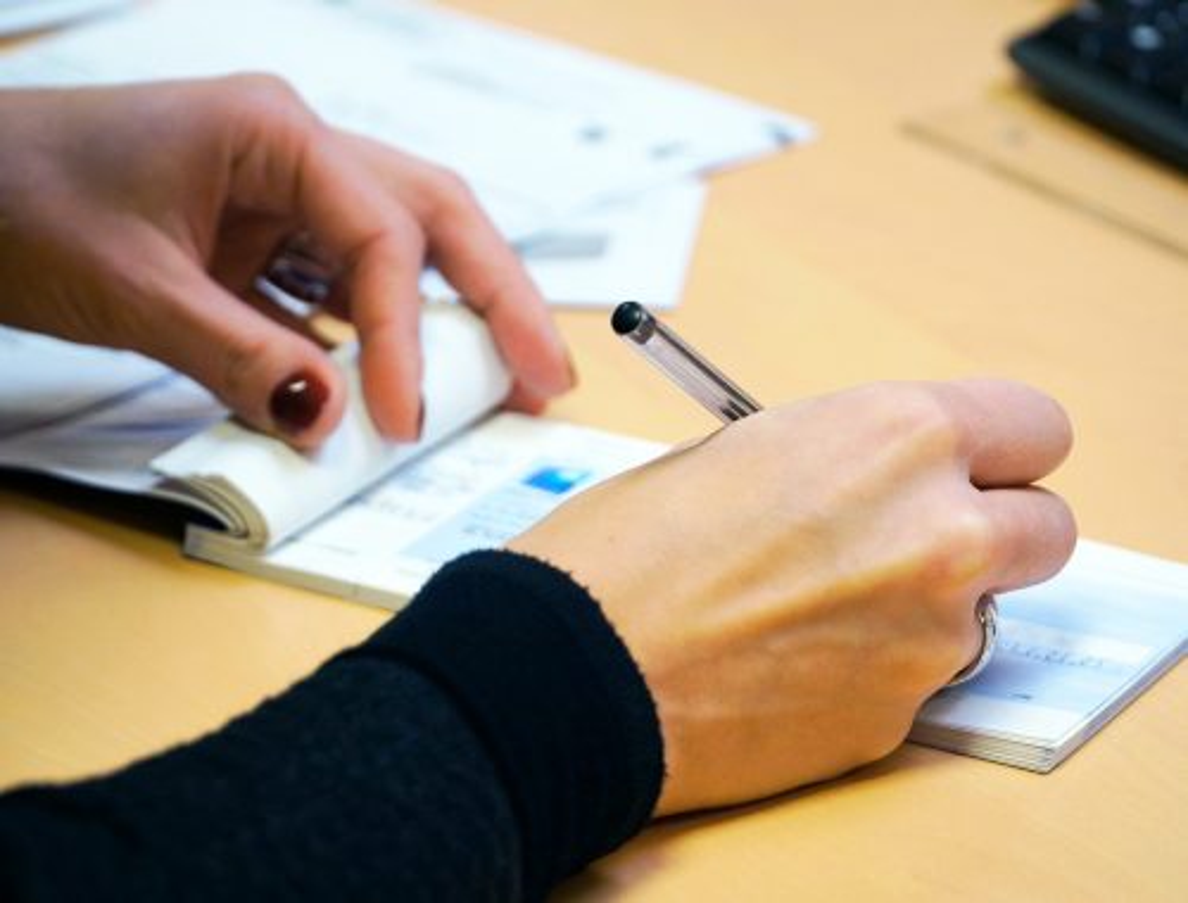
**Would you mind estimating how wide the silver pen at pixel x=683, y=364 is in mm? Digits only.**
7

**i need the depth for the silver pen at pixel x=683, y=364
Give it in mm. Digits only.**
496

